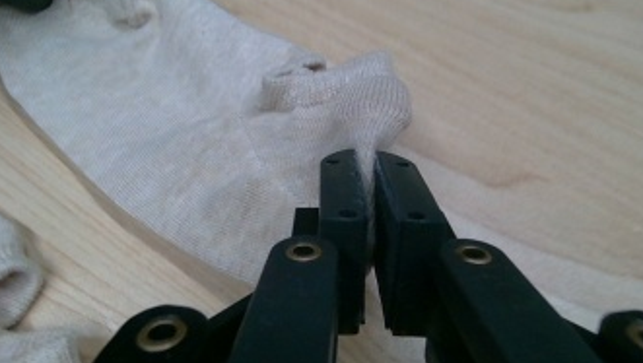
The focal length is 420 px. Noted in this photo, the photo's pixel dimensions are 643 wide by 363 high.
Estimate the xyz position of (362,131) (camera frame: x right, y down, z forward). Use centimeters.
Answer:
(1.1, -1.4, 11.6)

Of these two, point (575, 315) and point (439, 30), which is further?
point (439, 30)

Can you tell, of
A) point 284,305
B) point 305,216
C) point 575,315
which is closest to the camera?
point 284,305

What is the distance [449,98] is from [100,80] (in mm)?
126

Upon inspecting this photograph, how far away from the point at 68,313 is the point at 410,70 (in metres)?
0.14

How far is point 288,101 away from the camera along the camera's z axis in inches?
5.16

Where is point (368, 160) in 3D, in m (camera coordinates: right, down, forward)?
(0.012, -0.006, 0.109)

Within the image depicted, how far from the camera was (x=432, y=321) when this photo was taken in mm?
77

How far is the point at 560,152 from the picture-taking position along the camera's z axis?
5.44 inches

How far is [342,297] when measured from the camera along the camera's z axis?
0.258 feet

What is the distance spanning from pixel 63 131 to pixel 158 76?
0.121 feet

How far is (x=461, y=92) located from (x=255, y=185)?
0.282 feet

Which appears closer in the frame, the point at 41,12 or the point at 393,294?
the point at 393,294

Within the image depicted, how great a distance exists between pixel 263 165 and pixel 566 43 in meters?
0.13

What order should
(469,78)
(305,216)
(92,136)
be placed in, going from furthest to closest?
(469,78) > (92,136) > (305,216)

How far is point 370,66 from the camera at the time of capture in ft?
0.43

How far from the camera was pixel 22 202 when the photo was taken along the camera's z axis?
0.437 feet

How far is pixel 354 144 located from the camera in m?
0.12

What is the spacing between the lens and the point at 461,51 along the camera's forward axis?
6.41 inches

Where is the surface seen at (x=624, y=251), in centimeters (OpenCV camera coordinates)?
(8.8, 2.0, 12.0)

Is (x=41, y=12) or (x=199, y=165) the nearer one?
(x=199, y=165)

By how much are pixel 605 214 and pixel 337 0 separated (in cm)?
13.0

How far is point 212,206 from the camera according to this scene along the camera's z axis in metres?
0.11
